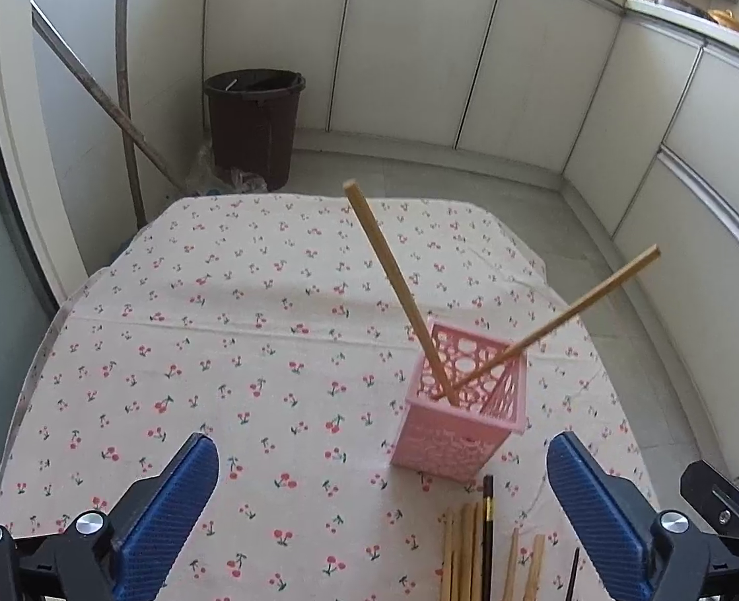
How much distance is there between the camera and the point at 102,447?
0.898 feet

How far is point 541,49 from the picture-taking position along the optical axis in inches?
38.22

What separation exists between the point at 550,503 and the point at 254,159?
0.950 metres

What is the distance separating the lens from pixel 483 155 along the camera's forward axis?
1.255 m

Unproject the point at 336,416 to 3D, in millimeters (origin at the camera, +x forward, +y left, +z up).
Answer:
(336, 28, -98)

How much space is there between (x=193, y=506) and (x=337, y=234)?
436mm

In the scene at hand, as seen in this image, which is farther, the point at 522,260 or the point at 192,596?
the point at 522,260

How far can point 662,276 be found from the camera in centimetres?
80.1

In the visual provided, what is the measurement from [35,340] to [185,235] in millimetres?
235

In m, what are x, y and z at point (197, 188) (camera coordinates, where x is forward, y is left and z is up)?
(0.931, 0.429, 0.283)

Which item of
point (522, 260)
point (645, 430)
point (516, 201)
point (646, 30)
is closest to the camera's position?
point (522, 260)

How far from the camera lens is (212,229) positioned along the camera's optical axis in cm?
49.1

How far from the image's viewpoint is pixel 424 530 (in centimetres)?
27.3

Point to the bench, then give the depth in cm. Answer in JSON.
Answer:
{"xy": [201, 317], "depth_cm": 39.2}

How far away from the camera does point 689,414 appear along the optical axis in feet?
2.242

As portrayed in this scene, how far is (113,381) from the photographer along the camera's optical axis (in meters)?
0.321

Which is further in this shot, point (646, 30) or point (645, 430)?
point (646, 30)

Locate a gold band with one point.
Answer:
(489,511)

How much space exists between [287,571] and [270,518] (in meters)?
0.043
